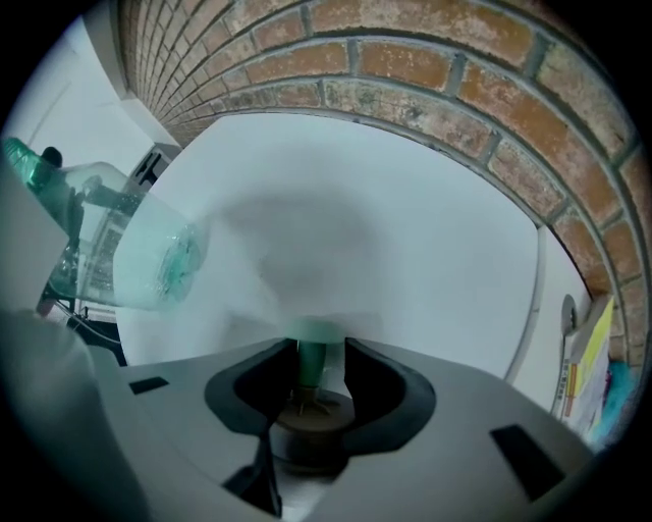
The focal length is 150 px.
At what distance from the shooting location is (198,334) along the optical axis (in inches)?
5.37

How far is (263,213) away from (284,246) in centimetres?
5.3

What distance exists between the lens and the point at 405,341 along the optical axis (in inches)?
4.13

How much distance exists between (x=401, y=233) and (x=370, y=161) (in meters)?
0.101

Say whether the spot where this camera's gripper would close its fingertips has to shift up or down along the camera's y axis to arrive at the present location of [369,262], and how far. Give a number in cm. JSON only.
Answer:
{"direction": "up", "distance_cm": 5.5}

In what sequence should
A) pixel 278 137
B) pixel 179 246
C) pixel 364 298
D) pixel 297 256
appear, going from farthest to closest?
pixel 278 137 > pixel 179 246 > pixel 297 256 > pixel 364 298

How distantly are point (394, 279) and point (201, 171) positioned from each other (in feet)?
1.228

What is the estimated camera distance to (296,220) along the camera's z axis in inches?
5.97

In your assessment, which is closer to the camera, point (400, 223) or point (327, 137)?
point (400, 223)

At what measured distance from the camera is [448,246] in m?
0.117

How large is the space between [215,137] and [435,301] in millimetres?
534

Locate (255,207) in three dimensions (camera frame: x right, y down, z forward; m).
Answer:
(-0.080, -0.069, 0.168)

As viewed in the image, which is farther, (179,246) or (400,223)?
(179,246)

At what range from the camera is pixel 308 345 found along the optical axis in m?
0.091

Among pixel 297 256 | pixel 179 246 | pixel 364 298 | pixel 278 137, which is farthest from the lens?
pixel 278 137

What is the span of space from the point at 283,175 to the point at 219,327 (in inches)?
7.49

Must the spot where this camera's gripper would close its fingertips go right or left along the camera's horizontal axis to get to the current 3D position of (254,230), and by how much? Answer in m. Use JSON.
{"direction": "left", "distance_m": 0.068}

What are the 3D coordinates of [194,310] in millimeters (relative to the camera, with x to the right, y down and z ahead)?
(-150, 53, 146)

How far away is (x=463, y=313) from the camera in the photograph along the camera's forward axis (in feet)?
0.328

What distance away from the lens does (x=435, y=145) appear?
0.142 metres

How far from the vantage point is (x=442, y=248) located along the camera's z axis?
118 millimetres

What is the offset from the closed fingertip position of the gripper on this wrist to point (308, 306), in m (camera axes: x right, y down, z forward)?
(-0.005, -0.019, 0.019)

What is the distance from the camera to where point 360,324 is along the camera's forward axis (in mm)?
115

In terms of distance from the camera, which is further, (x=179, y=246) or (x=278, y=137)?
(x=278, y=137)

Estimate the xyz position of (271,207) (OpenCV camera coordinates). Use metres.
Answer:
(-0.057, -0.066, 0.163)

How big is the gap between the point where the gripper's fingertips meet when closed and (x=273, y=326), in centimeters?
4.1

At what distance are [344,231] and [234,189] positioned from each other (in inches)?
6.69
